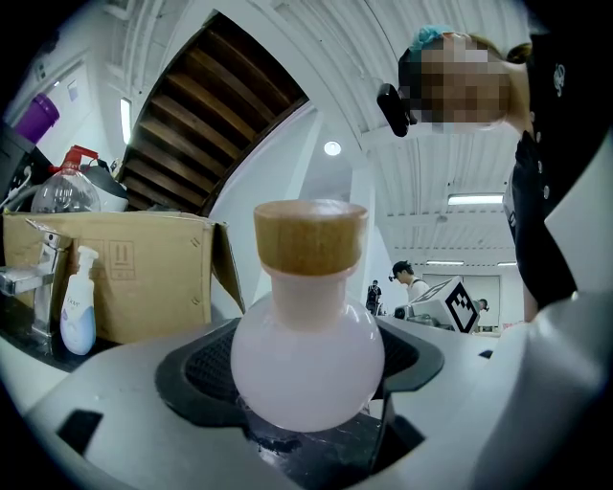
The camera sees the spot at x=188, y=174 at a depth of one hundred forty-one centimetres.
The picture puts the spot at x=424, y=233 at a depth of two hundred ninety-seven centimetres.
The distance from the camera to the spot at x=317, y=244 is five centimetres.
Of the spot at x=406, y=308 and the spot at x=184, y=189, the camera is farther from the spot at x=184, y=189.
